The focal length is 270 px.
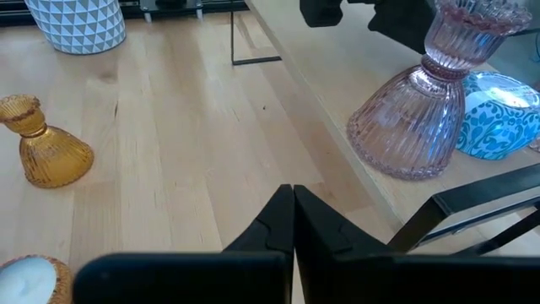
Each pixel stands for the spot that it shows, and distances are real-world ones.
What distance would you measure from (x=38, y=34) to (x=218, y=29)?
32.2 cm

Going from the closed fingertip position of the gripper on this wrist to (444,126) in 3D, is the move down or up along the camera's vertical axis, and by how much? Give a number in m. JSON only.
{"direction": "up", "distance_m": 0.034}

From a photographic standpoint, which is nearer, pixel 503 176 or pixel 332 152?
pixel 503 176

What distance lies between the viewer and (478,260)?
0.04 m

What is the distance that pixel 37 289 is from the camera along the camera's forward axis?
0.21 metres

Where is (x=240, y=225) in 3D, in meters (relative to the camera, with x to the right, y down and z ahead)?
(-0.031, 0.079, 0.297)

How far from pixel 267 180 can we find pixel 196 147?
4.11 inches

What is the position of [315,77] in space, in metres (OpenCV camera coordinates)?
(0.038, -0.063, 0.233)

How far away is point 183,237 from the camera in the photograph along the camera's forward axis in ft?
0.93

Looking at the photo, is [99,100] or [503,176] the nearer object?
[503,176]

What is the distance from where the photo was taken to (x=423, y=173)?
0.562 feet

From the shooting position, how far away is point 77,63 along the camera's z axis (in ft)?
1.48

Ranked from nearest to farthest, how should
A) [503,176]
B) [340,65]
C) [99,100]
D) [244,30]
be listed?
[503,176] < [340,65] < [99,100] < [244,30]

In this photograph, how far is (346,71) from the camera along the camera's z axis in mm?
242

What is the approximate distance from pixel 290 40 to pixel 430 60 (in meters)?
0.14

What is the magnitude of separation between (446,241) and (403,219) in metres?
0.20

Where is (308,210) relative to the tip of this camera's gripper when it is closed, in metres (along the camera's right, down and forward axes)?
(0.001, -0.001, -0.027)

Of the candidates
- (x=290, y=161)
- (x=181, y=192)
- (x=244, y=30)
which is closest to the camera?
(x=181, y=192)

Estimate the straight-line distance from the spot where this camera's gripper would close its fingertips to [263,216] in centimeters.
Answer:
3.4

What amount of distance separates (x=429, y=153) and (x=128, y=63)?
1.546ft

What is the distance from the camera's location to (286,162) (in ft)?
1.17

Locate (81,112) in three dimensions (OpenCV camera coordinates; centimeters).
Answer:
(-26.3, -5.4, 38.2)

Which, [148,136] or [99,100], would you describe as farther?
[99,100]

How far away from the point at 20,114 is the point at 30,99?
0.02 meters

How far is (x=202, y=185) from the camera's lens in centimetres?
32.4

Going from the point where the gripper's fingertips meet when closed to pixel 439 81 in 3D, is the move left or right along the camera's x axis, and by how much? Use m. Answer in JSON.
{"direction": "right", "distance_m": 0.090}

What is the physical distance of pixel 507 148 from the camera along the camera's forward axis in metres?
0.18
